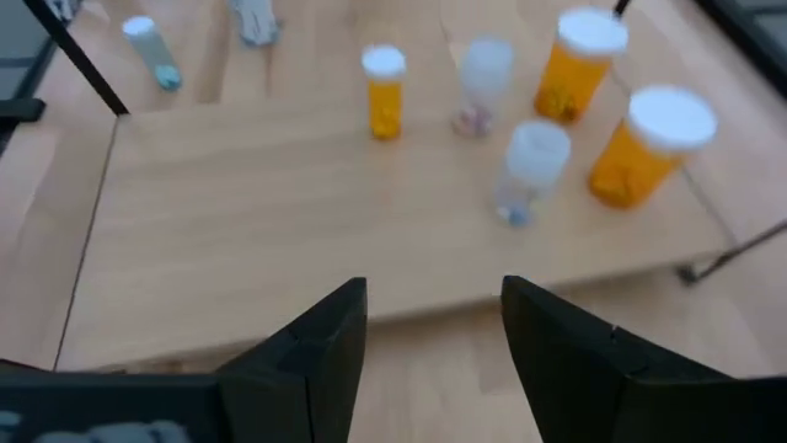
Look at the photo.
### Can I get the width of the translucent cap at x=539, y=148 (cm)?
Around 3 centimetres.

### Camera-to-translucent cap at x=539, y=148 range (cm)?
Around 21 centimetres.

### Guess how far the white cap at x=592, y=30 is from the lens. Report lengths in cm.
Around 25 centimetres.

